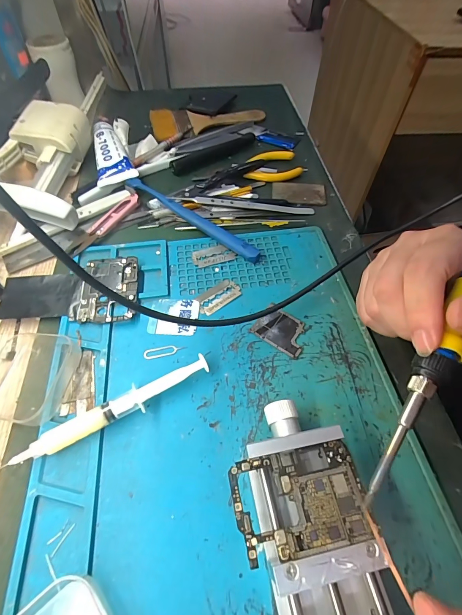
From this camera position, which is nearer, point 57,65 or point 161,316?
point 161,316

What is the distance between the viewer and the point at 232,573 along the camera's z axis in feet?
0.55

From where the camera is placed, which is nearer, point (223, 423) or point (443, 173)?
point (223, 423)

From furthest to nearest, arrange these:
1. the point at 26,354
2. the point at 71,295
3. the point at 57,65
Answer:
the point at 57,65
the point at 71,295
the point at 26,354

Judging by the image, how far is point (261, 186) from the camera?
366mm

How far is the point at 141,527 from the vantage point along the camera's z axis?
179 millimetres

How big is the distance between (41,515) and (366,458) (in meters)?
0.20

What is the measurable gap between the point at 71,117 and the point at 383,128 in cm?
64.7

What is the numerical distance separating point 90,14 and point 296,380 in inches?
19.76

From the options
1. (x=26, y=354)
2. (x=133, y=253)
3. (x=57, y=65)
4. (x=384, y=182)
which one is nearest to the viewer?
(x=26, y=354)

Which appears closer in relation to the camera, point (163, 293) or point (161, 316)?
point (161, 316)

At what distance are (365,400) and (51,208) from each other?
12.50 inches

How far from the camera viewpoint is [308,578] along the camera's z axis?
14.4 centimetres

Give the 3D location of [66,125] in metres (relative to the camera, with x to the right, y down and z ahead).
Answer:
(-0.181, -0.200, 0.341)

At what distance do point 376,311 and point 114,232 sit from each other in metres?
0.26

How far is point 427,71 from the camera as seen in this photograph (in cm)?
59.0

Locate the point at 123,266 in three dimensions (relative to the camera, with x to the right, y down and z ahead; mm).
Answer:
(-98, -37, 282)

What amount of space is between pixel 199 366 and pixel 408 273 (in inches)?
5.79

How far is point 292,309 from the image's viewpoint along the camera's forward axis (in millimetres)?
264

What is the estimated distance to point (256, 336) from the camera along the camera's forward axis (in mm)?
251

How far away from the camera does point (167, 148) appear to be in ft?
1.33

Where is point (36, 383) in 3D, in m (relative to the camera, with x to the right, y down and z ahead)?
(-0.142, 0.055, 0.226)

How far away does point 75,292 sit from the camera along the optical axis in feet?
0.88
